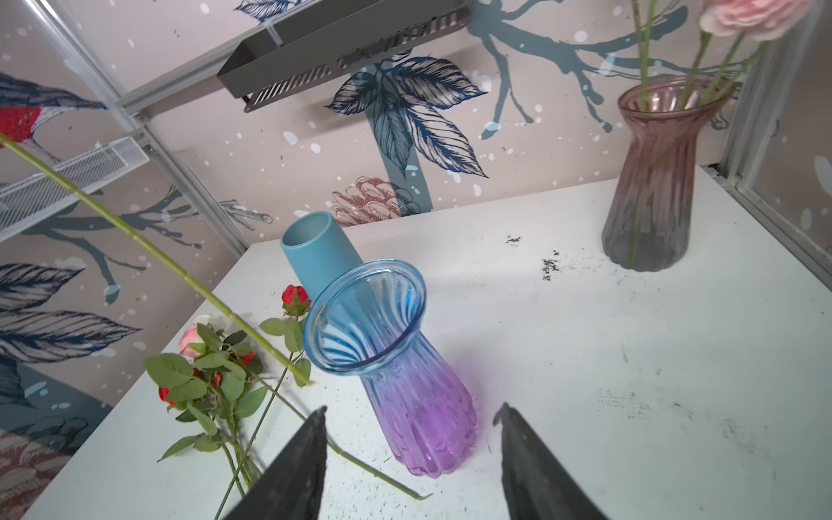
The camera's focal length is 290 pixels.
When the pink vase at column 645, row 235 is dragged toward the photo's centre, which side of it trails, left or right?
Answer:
right
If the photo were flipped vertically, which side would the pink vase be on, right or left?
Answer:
right
